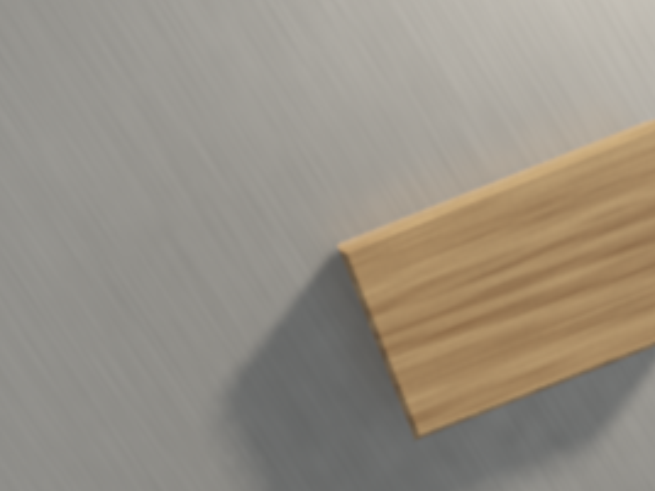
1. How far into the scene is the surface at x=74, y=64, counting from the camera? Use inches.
7
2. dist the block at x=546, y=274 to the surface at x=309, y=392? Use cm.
5
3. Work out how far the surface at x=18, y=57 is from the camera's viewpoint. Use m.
0.17
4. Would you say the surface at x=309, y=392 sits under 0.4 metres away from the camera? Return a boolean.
true
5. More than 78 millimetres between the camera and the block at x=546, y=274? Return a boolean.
true
